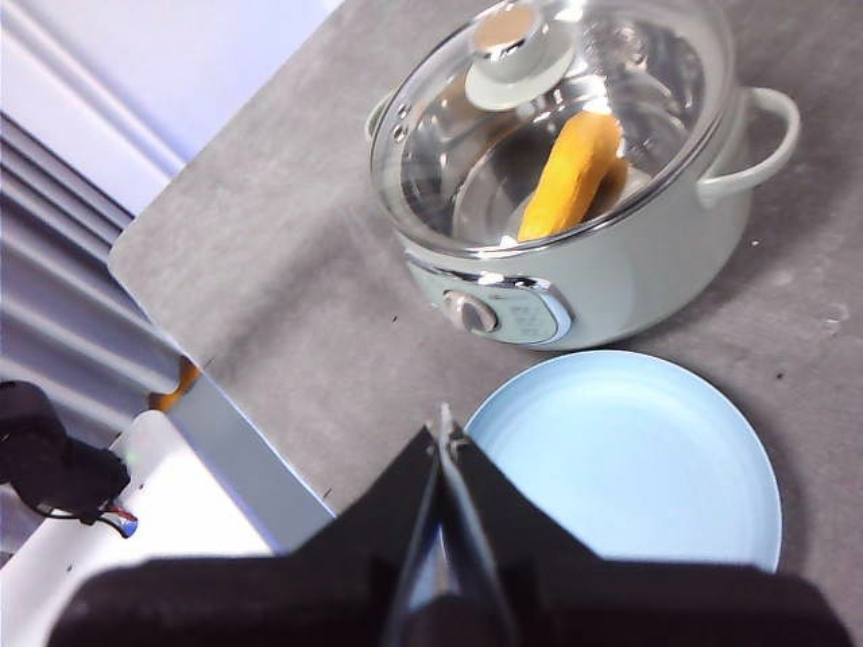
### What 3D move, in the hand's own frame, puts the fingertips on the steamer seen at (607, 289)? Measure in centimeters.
right 9.9 centimeters / down 4.1 centimeters / forward 23.0 centimeters

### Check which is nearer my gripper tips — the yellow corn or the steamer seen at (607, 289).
the steamer

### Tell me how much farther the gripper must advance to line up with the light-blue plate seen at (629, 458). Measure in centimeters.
21.2 centimeters

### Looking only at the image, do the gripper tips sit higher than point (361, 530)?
yes

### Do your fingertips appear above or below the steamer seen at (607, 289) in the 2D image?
below

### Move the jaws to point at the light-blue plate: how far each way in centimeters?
right 11.9 centimeters / down 14.8 centimeters

